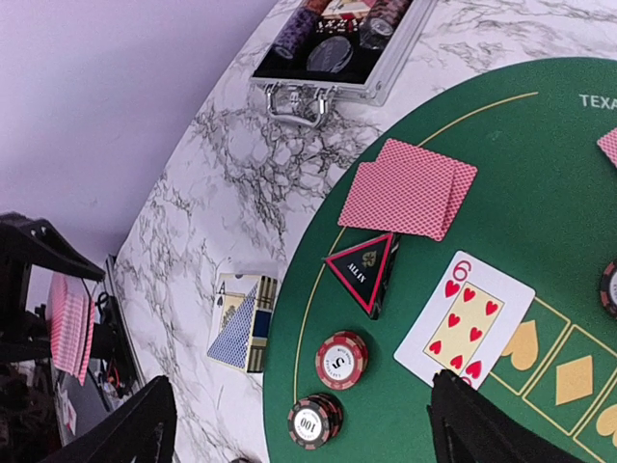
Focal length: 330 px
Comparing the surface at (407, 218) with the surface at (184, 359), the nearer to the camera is the surface at (407, 218).
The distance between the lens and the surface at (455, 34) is 268 mm.
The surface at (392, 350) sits 219 mm from the camera.
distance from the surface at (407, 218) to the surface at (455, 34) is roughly 204 mm
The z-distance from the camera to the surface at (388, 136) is 281 mm.
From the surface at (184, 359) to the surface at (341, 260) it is 241 mm.
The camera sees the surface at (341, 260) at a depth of 259 mm.
